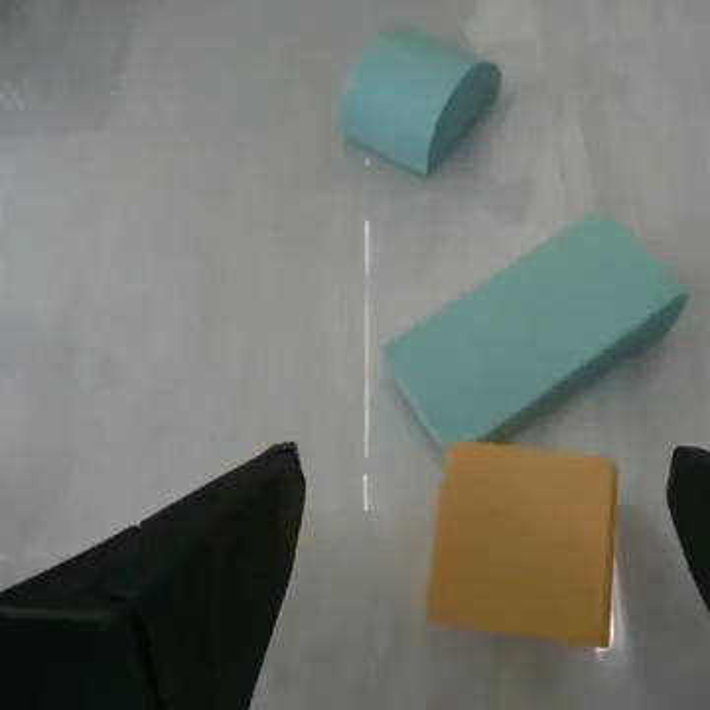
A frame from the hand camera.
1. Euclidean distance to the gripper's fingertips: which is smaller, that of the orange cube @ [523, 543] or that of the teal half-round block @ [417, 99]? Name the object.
The orange cube
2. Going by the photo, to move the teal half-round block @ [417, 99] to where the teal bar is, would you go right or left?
Right
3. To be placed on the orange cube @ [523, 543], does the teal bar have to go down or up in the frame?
Down
